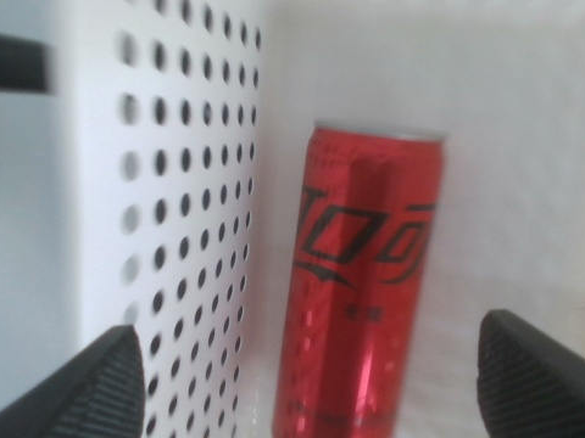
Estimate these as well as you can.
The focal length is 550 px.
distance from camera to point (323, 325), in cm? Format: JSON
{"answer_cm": 20.7}
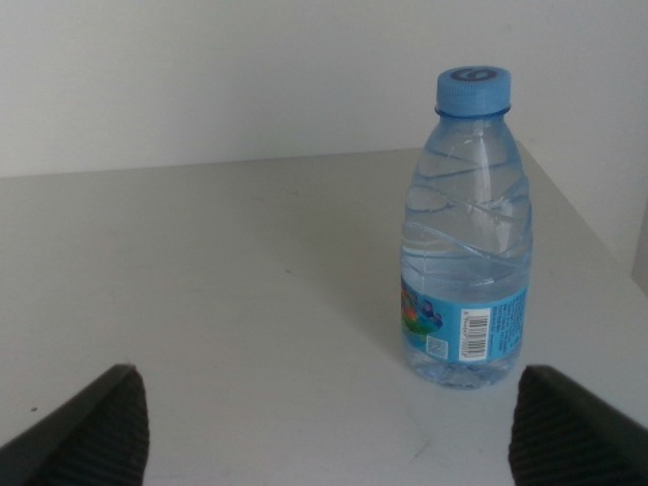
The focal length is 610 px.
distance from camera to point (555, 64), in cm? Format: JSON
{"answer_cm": 59.3}
